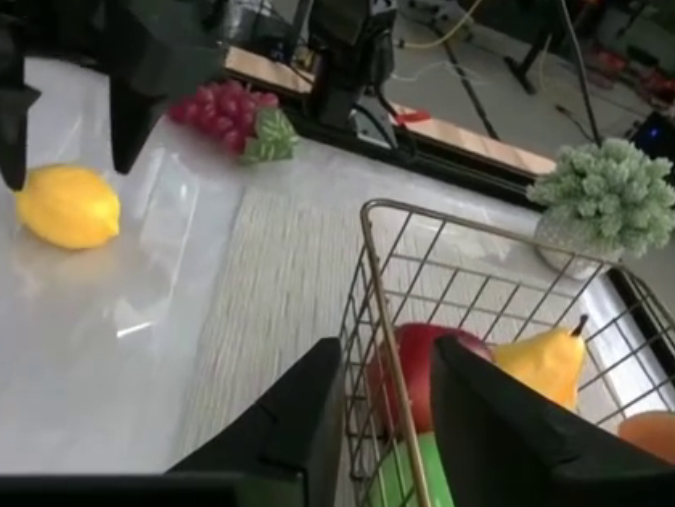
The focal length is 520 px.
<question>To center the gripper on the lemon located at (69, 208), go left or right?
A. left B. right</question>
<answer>A.</answer>
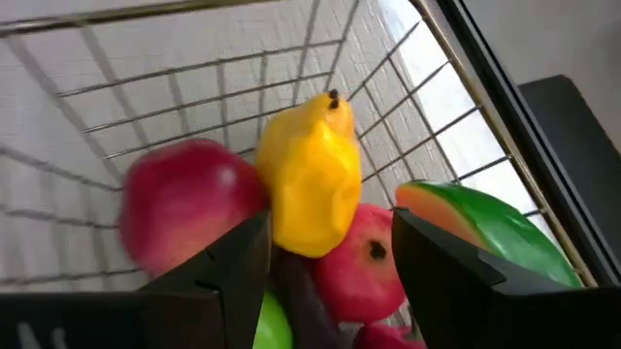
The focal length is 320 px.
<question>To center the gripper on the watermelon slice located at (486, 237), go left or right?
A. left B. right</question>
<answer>B.</answer>
